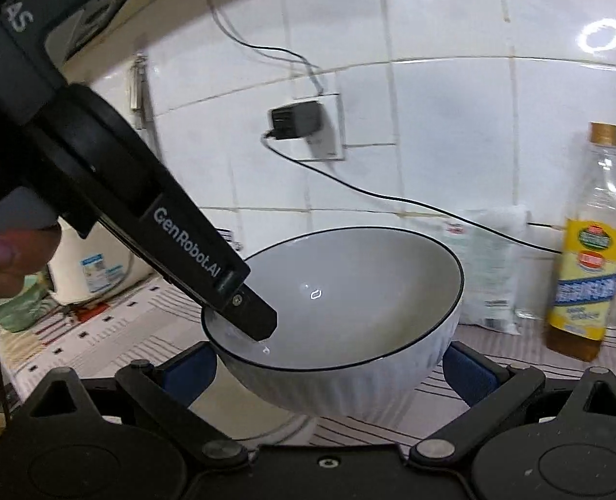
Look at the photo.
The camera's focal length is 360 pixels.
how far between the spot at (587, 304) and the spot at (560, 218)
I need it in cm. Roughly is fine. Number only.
11
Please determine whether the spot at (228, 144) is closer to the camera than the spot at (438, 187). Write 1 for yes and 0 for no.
0
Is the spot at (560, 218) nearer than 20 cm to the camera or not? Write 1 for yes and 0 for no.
0
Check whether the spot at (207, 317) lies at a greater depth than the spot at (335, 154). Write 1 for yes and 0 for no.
0
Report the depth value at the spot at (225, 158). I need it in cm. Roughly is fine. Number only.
61
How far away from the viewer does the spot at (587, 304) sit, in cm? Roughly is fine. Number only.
29
